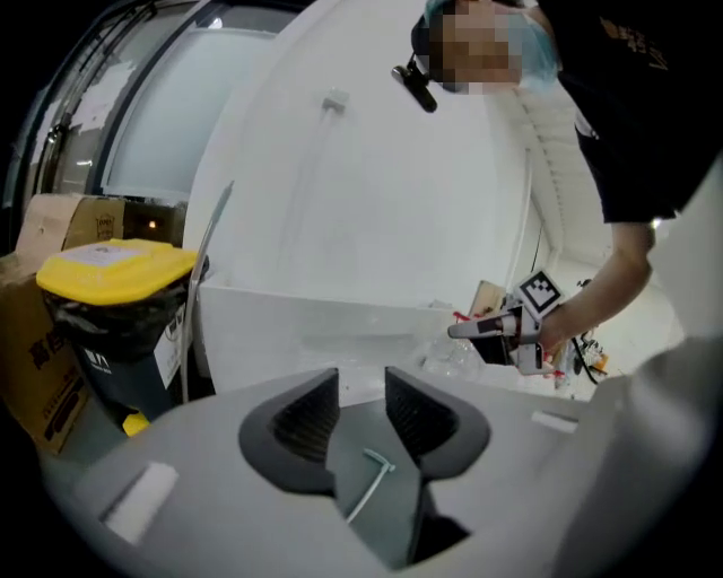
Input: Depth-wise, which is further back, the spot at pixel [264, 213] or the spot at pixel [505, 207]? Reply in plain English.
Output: Seen from the camera, of the spot at pixel [264, 213] and the spot at pixel [505, 207] the further one is the spot at pixel [505, 207].
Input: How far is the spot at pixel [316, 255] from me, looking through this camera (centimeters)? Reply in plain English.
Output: Looking through the camera, the spot at pixel [316, 255] is about 61.6 cm away.
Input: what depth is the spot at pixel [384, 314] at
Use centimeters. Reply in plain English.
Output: The spot at pixel [384, 314] sits 56.2 cm from the camera.
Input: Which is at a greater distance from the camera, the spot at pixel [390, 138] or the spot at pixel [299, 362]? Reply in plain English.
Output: Seen from the camera, of the spot at pixel [390, 138] and the spot at pixel [299, 362] the further one is the spot at pixel [390, 138].
